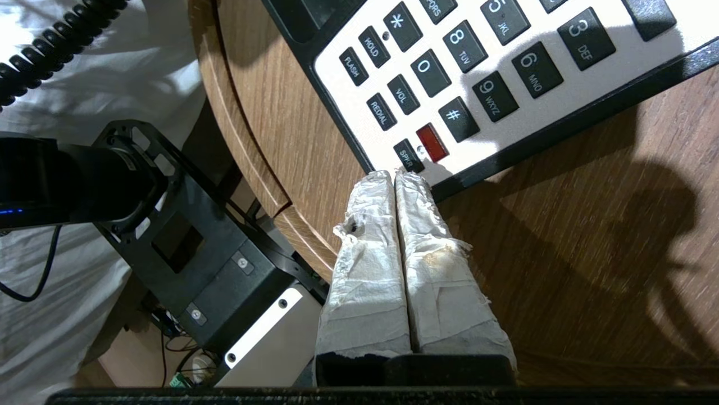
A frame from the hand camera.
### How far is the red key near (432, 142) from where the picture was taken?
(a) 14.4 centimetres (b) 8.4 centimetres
a

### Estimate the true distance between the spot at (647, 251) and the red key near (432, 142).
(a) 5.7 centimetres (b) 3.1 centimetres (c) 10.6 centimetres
c

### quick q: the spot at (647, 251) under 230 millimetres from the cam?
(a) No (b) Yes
b

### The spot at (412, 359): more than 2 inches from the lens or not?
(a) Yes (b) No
a

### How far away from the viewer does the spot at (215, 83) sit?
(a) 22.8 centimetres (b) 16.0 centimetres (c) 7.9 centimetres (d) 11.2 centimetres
a

